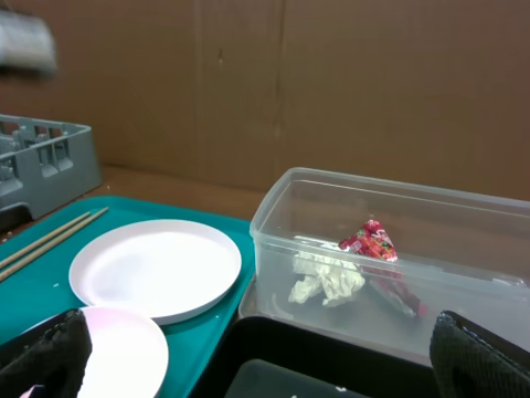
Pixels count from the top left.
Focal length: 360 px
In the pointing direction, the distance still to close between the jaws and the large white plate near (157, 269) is 0.27 m.
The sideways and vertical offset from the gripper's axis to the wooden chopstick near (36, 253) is 0.27 m left and 0.17 m down.
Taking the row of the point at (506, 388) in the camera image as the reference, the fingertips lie above it.
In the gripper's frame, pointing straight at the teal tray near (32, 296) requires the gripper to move down.
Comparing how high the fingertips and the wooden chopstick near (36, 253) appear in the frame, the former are lower.
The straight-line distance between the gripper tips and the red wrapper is 0.36 m.
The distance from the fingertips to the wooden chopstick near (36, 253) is 0.43 m.
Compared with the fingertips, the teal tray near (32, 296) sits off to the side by 0.23 m left.
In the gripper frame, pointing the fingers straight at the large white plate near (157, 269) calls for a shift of 0.12 m left and 0.18 m down.
